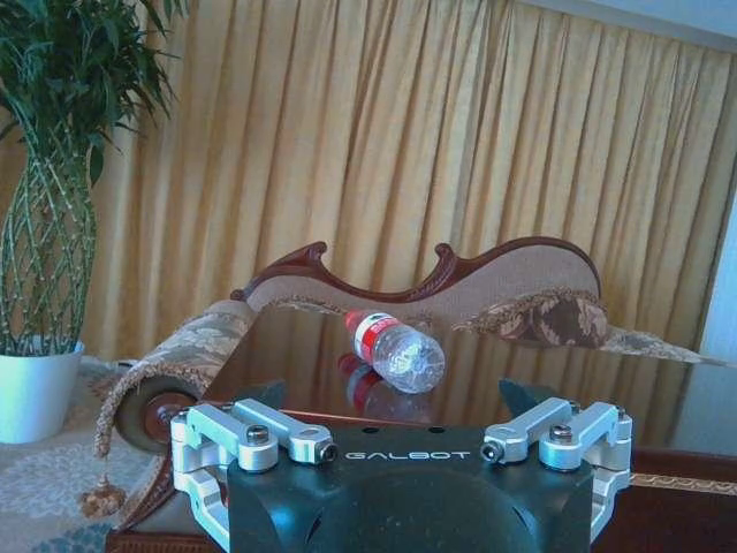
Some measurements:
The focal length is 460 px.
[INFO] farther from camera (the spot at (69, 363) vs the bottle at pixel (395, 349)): the spot at (69, 363)
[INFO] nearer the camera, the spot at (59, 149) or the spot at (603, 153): the spot at (59, 149)
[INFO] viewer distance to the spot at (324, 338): 0.66 m
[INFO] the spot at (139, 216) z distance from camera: 2.37 m
